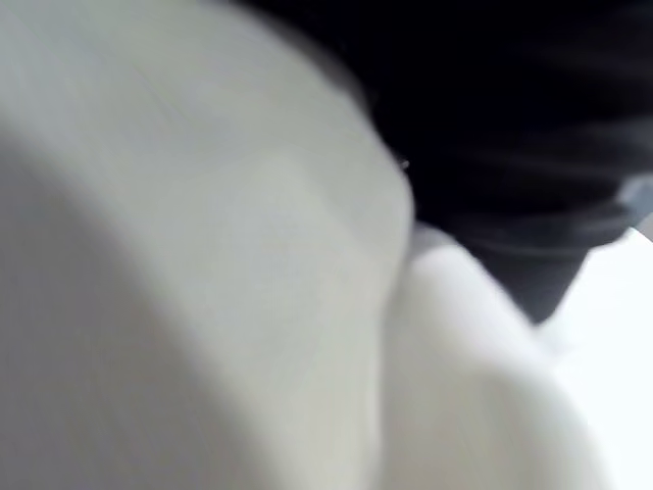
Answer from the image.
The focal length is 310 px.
Q1. depth check: the white cloth near [203, 255] vs the point at [630, 458], which is farther
Format: JSON
A1. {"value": "point at [630, 458]"}

Q2. How far is it from the white cloth near [203, 255] over to the point at [50, 30]? [cm] Format: JSON
A2. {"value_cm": 4.2}

Q3. Can you tell how far the point at [351, 208] is from the camera? [cm] Format: JSON
A3. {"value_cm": 6.5}

